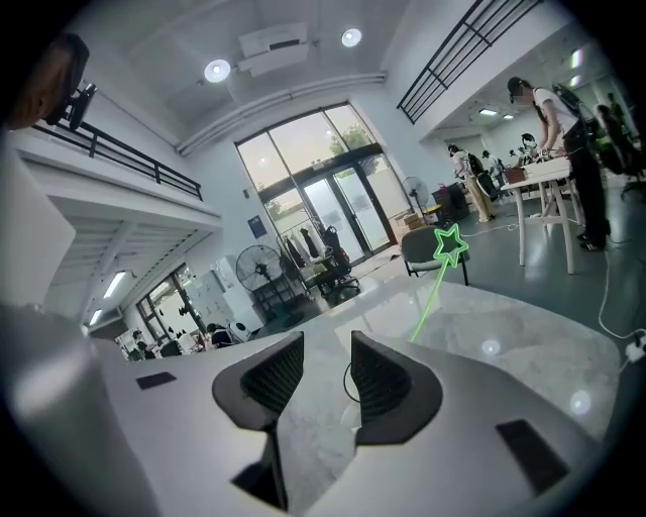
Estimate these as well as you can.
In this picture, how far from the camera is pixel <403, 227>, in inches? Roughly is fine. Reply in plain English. From the lens, pixel <403, 227> is about 125 in away.
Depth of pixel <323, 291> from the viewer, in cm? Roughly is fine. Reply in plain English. The range from the camera to pixel <323, 291> is 295 cm.
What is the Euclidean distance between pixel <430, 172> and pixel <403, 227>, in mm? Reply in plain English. In the real scene, pixel <430, 172> and pixel <403, 227> are separated by 2136 mm, point to point.
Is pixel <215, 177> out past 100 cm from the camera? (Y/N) Y.
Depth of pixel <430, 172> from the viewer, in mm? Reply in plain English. Pixel <430, 172> appears at a camera distance of 3442 mm.
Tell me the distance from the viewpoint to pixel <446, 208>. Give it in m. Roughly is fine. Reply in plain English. From the lens, pixel <446, 208> is about 2.91 m away.
